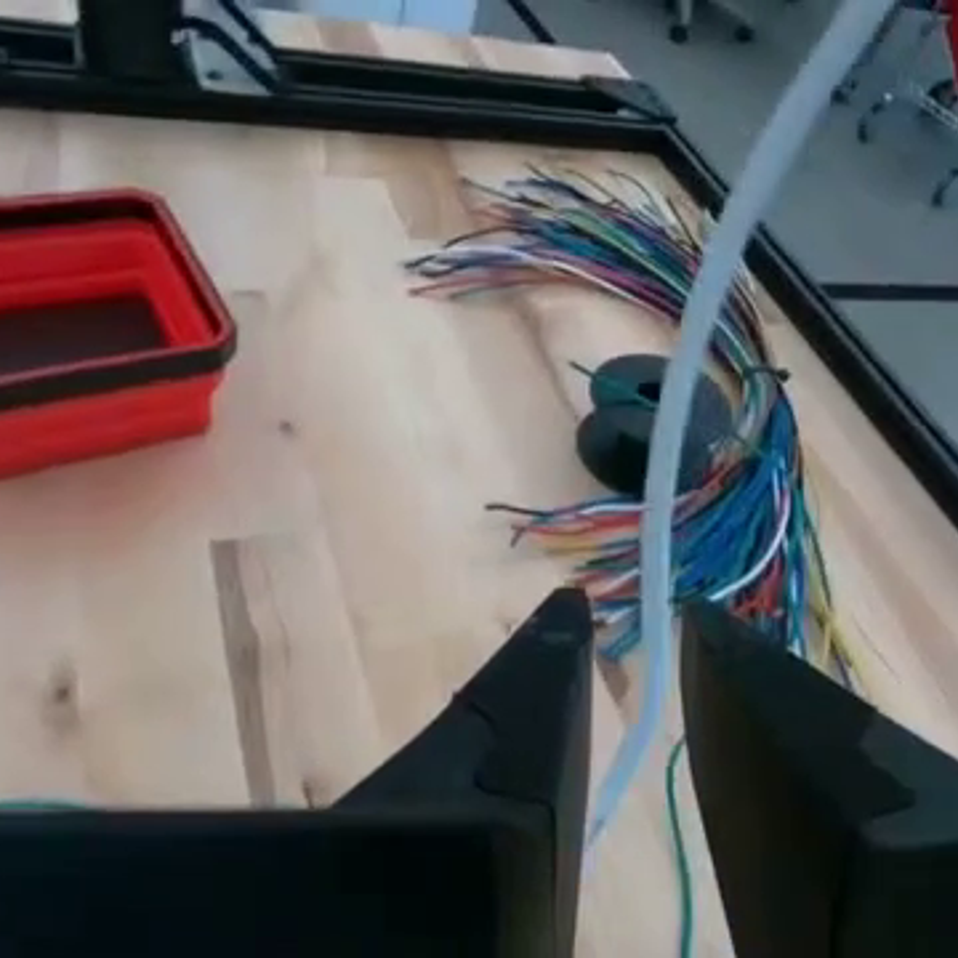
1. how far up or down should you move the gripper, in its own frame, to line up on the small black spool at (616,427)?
Shift 5.7 centimeters down.
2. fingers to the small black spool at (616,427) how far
It's 28.3 centimeters.
